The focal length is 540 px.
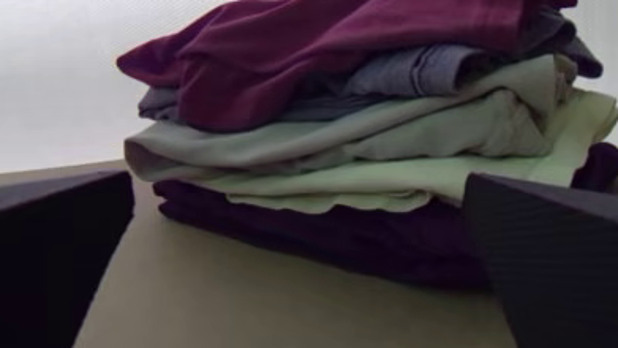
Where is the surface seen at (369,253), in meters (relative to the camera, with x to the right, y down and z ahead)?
(0.035, 0.048, 0.321)

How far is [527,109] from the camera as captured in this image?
0.252 m

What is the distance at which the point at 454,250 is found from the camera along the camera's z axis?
271 millimetres

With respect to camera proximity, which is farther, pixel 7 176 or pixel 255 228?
pixel 7 176

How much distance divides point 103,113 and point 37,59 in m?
0.105

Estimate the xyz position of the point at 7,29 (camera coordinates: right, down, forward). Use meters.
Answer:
(-0.365, -0.157, 0.566)

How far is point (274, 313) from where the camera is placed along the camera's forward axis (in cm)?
31.5

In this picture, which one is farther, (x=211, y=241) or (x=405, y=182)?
(x=211, y=241)

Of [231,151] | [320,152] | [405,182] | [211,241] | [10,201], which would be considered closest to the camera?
[10,201]

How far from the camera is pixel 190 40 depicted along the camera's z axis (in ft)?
1.289

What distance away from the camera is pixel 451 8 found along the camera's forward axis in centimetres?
26.3

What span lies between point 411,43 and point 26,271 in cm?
23.3

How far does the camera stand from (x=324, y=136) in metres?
0.304

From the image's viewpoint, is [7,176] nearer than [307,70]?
No

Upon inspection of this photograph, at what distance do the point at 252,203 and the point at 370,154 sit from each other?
0.340 ft

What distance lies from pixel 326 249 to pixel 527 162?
13.7cm

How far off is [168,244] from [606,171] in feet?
1.038

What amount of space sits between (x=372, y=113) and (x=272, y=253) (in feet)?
0.447

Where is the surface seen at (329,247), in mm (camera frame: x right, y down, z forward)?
(13, 46, 336)

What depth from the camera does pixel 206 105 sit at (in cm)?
36.7

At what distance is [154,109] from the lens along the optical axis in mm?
422

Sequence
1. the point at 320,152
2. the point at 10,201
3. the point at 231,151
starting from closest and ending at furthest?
the point at 10,201, the point at 320,152, the point at 231,151

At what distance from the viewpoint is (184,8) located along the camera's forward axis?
58.1 cm
